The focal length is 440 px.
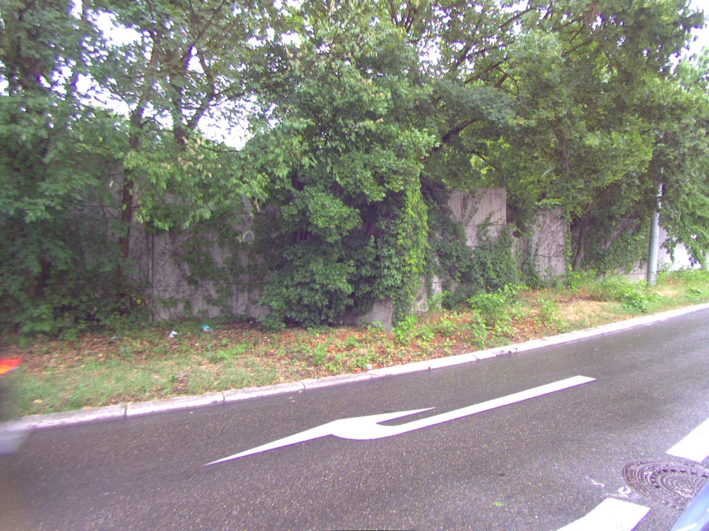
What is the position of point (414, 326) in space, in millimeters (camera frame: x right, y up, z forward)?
(1168, -1133, 8411)

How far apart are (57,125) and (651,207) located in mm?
19197

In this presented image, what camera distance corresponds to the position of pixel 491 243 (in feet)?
38.5

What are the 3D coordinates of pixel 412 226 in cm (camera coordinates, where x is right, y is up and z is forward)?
(107, 68, 801)

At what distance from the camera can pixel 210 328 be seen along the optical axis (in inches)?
321

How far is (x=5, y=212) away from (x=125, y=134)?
188cm

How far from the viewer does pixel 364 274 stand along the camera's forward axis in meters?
8.26

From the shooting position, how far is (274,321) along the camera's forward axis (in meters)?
7.97

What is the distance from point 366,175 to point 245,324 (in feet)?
12.0

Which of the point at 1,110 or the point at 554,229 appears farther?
the point at 554,229

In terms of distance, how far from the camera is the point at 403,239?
7.82 m

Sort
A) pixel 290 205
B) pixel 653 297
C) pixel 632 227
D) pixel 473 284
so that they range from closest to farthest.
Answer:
pixel 290 205 < pixel 473 284 < pixel 653 297 < pixel 632 227

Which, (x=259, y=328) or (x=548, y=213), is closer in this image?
(x=259, y=328)

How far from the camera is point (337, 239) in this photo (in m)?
8.10

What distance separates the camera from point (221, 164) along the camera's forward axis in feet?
20.6

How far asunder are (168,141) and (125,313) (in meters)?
3.62

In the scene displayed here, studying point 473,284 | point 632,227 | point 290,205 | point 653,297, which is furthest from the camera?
point 632,227

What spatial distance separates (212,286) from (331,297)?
2.83 metres

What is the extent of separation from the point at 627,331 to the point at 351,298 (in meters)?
6.27

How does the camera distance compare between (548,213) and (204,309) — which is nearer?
(204,309)

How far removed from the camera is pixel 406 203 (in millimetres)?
7786

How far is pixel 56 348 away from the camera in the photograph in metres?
6.64

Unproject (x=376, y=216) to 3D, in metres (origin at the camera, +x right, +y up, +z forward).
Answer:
(0.44, 0.91, 8.45)
